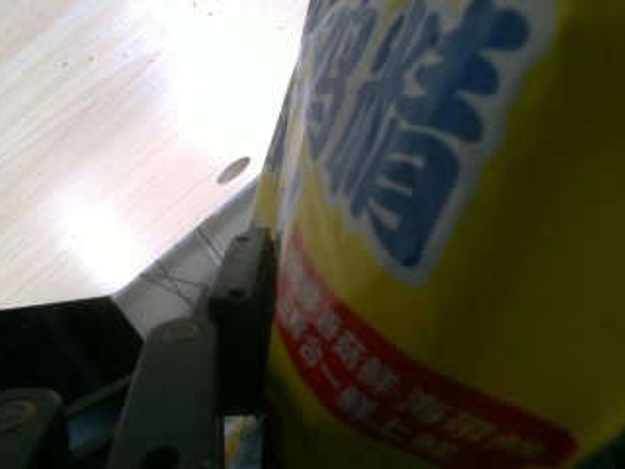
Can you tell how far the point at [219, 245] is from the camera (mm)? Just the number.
1703
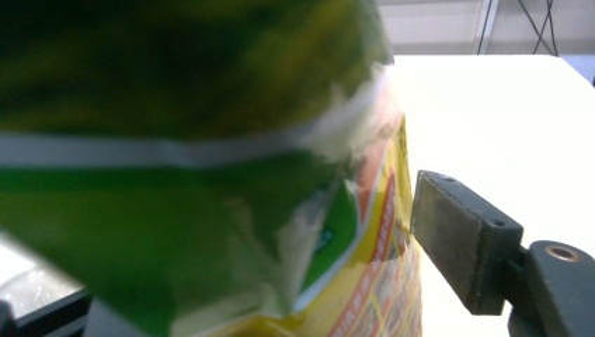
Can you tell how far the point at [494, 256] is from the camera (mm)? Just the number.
68
